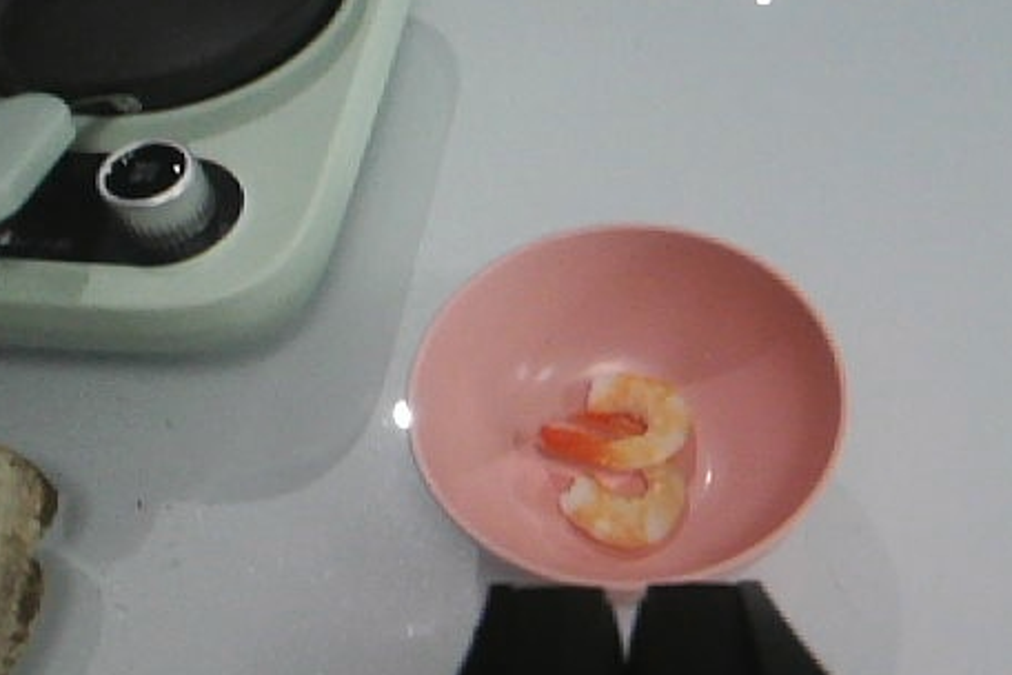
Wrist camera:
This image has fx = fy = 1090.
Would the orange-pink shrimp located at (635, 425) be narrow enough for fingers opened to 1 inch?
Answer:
No.
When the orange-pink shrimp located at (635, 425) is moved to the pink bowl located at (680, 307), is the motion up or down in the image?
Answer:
up
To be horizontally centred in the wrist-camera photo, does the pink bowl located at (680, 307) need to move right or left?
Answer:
left
